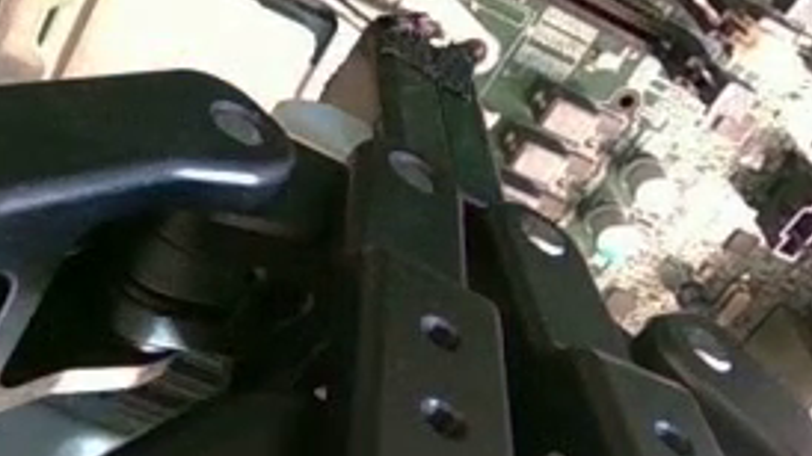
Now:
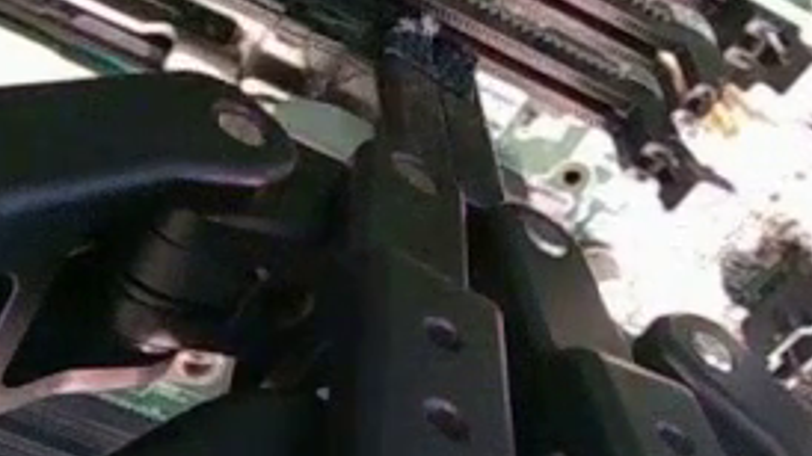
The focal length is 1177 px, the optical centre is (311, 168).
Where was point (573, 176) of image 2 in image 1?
[627, 100]
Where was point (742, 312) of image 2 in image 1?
[754, 212]
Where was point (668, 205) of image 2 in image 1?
[705, 105]
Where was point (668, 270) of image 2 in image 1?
[698, 177]
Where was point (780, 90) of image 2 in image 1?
[784, 9]
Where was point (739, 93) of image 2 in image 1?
[752, 22]
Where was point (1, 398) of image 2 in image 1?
on the gripper
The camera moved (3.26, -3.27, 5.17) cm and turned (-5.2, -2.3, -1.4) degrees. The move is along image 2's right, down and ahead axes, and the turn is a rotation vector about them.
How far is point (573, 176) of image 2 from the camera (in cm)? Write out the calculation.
Match in image 1: (627, 100)
Lens distortion: small
With the camera's turn undone = (627, 100) rotated by (5.2, 2.3, 1.4) degrees = (684, -1)
Shift in y = -1 - 176 = -177 px
Pixels from centre = -1 - 168 = -169 px
Depth = (focal length · move down - pixels from centre · move ahead) / shift = (1177 · (-3.27) - (-169) · 5.17) / (-177) = (-3848.79 - (-873.73)) / (-177) = -2975.06 / (-177) = 16.8 cm
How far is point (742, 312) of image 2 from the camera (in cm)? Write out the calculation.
Match in image 1: (754, 212)
Lens distortion: small
With the camera's turn undone = (754, 212) rotated by (5.2, 2.3, 1.4) degrees = (809, 117)
Shift in y = 117 - 312 = -195 px
Pixels from centre = 117 - 168 = -51 px
Depth = (focal length · move down - pixels from centre · move ahead) / shift = (1177 · (-3.27) - (-51) · 5.17) / (-195) = (-3848.79 - (-263.67)) / (-195) = -3585.12 / (-195) = 18.4 cm
